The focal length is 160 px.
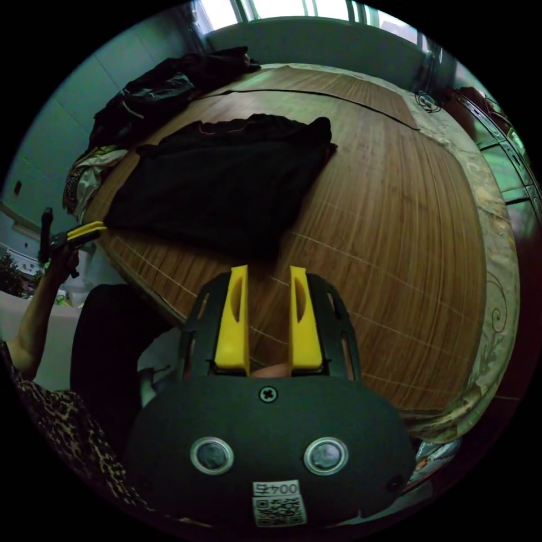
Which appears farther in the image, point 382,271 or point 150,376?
point 150,376

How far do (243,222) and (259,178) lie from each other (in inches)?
3.26

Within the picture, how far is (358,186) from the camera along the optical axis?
0.207 meters

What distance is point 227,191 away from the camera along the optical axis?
225 mm

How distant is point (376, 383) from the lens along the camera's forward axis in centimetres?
14.6

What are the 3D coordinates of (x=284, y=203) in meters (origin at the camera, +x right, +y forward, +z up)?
(0.017, 0.207, 0.099)

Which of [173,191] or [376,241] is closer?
[376,241]

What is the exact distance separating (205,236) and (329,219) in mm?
177

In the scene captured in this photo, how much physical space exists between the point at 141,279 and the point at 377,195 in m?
0.422

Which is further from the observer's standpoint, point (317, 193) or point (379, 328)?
point (317, 193)

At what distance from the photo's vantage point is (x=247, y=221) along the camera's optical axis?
20.8cm

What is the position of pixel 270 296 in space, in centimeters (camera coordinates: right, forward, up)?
(-0.3, 18.6, -2.7)

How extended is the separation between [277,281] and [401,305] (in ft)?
0.557

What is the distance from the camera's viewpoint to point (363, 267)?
181 mm

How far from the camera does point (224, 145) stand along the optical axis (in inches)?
10.03

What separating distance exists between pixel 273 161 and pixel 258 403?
0.295 meters

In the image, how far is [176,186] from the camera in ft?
0.820

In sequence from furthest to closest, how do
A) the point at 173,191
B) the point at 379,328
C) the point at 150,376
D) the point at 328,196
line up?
the point at 150,376
the point at 173,191
the point at 328,196
the point at 379,328

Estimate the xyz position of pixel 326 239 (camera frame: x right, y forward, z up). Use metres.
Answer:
(0.070, 0.194, 0.045)

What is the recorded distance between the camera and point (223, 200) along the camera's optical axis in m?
0.222

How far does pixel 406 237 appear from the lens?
0.597ft

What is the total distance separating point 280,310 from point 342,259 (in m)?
0.100

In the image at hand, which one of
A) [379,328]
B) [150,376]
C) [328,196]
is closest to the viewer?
[379,328]
